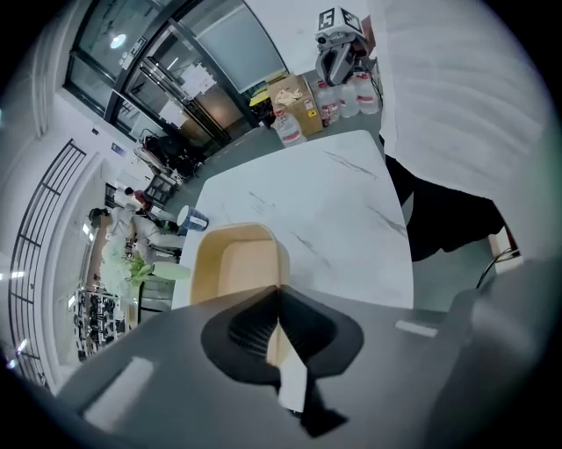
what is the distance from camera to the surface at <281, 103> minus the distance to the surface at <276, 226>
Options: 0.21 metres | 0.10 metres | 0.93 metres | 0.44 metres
0.93 metres
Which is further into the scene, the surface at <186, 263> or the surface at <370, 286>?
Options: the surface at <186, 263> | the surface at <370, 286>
the surface at <186, 263>
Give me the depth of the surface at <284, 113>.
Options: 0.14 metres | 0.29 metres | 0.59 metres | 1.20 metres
1.20 metres
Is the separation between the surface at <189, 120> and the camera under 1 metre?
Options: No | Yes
No
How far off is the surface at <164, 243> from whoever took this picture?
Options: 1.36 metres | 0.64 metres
1.36 metres
